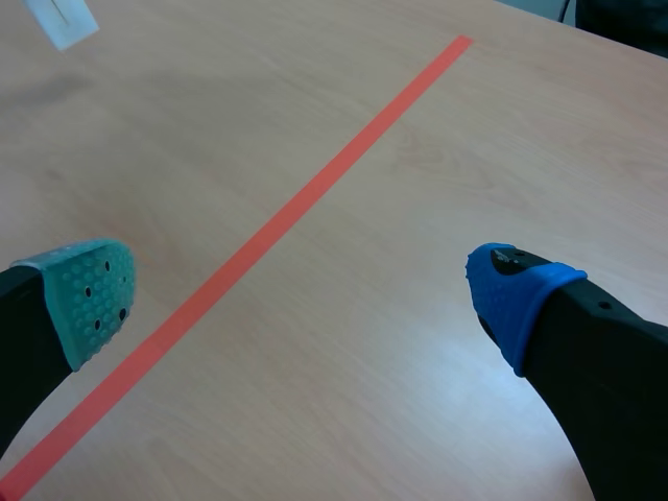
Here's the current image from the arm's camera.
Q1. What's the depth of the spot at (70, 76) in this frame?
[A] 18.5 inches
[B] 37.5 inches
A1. [A] 18.5 inches

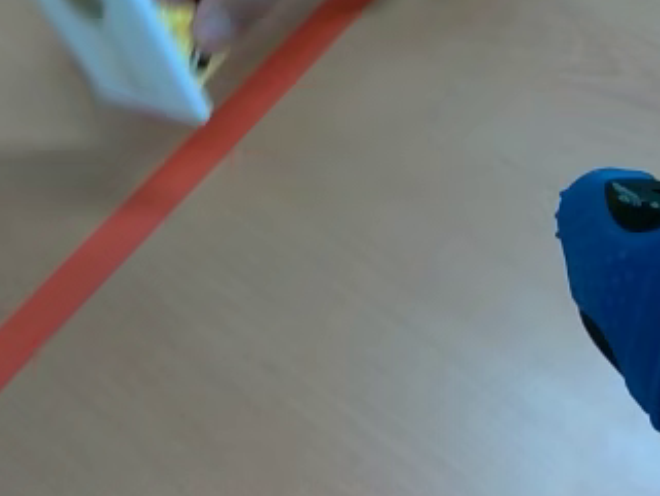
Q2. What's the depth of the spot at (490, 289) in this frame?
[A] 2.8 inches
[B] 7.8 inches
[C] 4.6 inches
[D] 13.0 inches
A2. [D] 13.0 inches

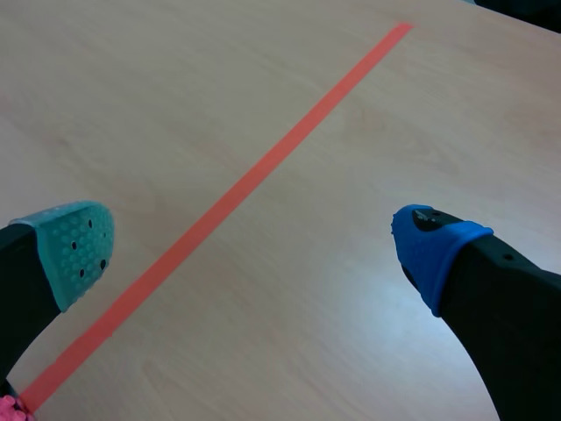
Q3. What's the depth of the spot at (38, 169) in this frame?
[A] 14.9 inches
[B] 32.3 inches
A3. [A] 14.9 inches

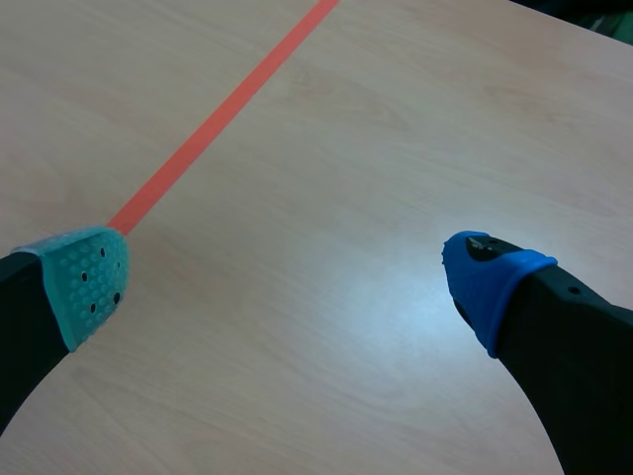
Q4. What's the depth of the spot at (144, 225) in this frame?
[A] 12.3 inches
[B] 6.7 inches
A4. [A] 12.3 inches

